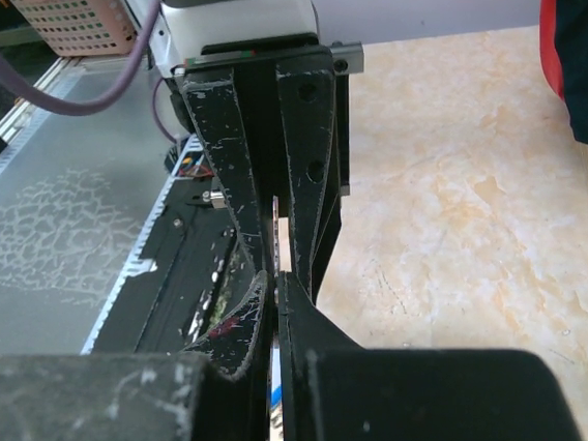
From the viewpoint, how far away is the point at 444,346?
35.1 centimetres

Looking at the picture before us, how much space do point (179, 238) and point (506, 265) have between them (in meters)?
0.359

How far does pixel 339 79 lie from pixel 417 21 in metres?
0.602

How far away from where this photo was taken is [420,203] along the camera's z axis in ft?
1.477

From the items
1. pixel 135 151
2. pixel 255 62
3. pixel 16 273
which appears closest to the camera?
pixel 255 62

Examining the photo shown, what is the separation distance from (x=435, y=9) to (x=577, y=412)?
606 millimetres

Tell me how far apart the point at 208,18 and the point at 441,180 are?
36.6 centimetres

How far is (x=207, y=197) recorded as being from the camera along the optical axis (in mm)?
519

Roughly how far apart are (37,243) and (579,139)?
0.646 meters

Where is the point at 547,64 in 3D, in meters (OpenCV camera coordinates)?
(0.264, -0.163, 0.423)

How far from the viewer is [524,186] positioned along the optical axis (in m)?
0.432

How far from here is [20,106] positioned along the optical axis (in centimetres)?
82.3

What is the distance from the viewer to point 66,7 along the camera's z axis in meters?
0.782

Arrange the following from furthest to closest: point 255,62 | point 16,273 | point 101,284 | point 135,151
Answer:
point 135,151
point 16,273
point 101,284
point 255,62

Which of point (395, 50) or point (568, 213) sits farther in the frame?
point (395, 50)

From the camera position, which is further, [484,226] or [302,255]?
[484,226]

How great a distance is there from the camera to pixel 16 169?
2.215 ft

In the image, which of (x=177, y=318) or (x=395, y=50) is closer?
(x=177, y=318)

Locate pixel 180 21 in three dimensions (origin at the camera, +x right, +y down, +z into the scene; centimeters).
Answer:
(-4.5, -7.9, 16.1)

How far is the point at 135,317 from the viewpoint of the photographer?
0.436 meters

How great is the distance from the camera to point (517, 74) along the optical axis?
21.53 inches

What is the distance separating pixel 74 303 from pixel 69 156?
30.3cm

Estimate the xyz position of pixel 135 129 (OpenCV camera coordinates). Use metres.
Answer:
(-0.262, -0.149, 0.667)
